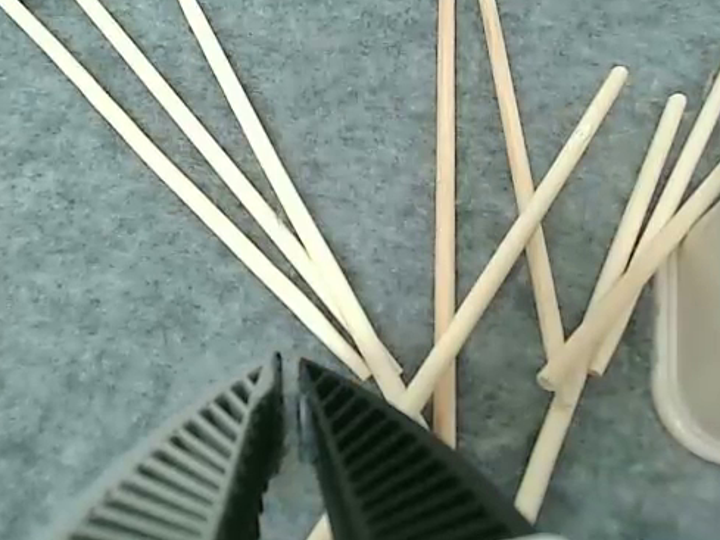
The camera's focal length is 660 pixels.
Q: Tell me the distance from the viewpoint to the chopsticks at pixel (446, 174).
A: 204 millimetres
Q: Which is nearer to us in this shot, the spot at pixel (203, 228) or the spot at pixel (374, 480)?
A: The spot at pixel (374, 480)
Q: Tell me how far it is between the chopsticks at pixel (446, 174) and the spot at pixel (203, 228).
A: 75 millimetres
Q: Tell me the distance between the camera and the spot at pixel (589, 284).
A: 197 millimetres
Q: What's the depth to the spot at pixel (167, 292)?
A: 185 millimetres
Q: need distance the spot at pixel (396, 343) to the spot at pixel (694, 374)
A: 78 millimetres
